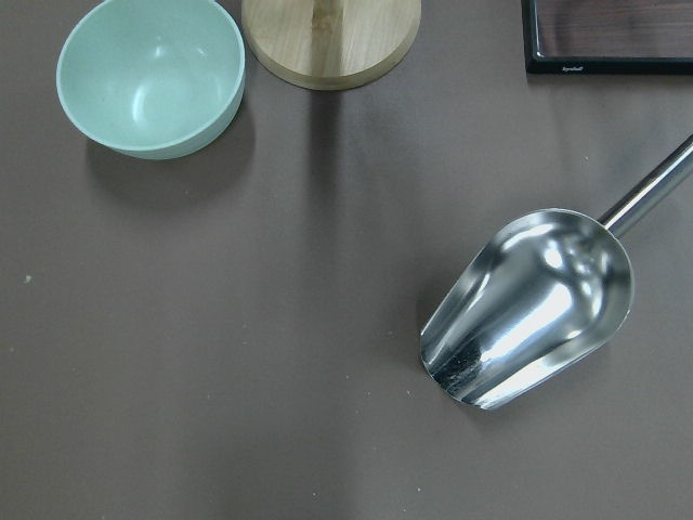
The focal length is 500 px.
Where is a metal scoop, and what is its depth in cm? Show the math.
Pixel: (545, 295)
Opposite edges: (536, 213), (610, 339)
Size in pixels = √((610 − 536)² + (339 − 213)²) = 146 px
True size ≈ 9.3 cm
Depth = focal length × true size / size in pixels = 500 × 9.3 / 146 = 31.8 cm
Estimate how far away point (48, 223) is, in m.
0.388
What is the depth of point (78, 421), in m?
0.353
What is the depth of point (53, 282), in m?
0.377
